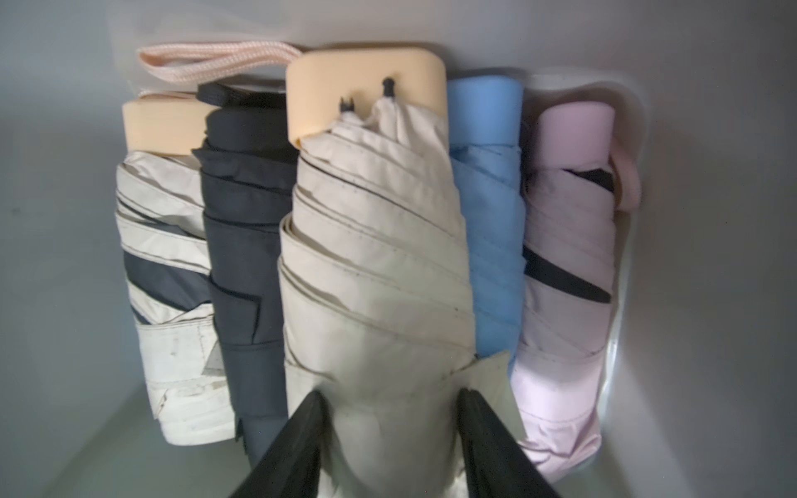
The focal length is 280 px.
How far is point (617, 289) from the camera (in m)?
0.123
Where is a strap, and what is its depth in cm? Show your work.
Pixel: (211, 61)
Opposite edges: (219, 42), (220, 78)
Span in pixels = √((220 − 219)² + (78 − 42)²) = 36 px
Physical span ≈ 1.2 cm
Depth = focal length × physical span / span in pixels = 280 × 1.2 / 36 = 9.3 cm
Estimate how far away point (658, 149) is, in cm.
11.0
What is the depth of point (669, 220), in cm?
10.7
